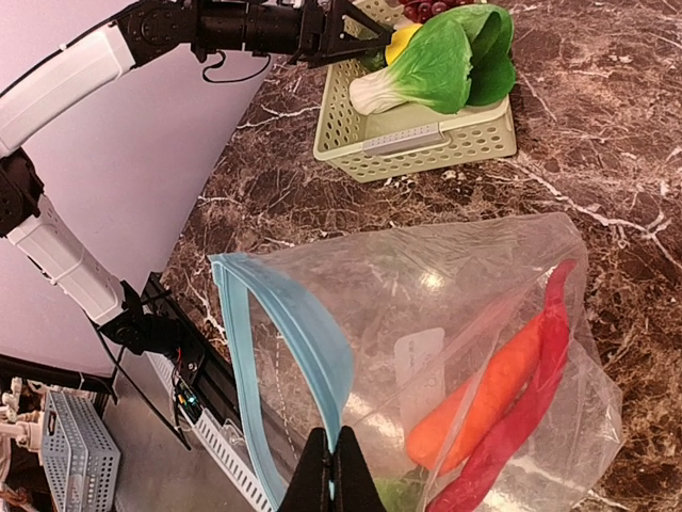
Distance (the point at <593, 370>, the red chilli pepper near <526, 416>): 7 centimeters
distance camera to the red chilli pepper near <526, 416>: 21 centimeters
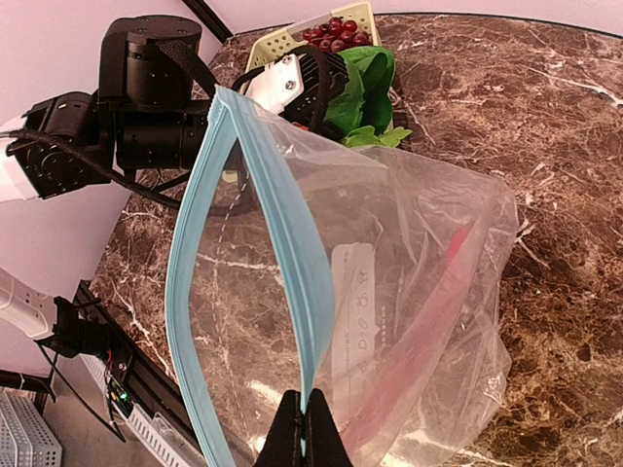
Distance (the point at <124, 243>, the red chilli near <428, 331>): 59 centimeters
distance camera to the point at <494, 61>: 37 centimeters
